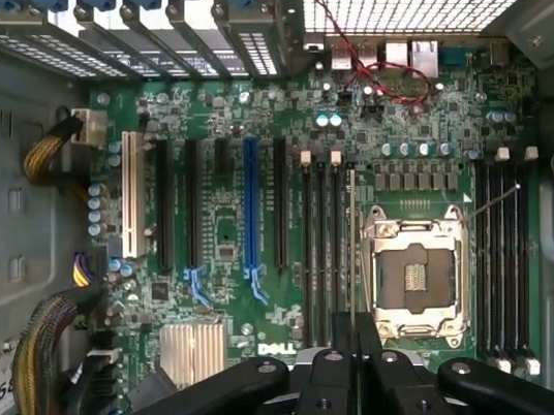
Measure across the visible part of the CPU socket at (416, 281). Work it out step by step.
Physical size: about 8.3 cm
Opposite edges: (416, 220), (416, 337)
Apparent size = 337 - 220 = 117 px
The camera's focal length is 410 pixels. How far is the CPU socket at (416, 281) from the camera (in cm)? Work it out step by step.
Distance = focal length * physical size / apparent size = 410 * 8.3 / 117 = 29.1 cm
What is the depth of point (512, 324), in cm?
29.0
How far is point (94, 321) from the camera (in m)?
0.272
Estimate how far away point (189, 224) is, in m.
0.284
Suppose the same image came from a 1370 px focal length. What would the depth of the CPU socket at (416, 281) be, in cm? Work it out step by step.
Distance = focal length * physical size / apparent size = 1370 * 8.3 / 117 = 97.2 cm
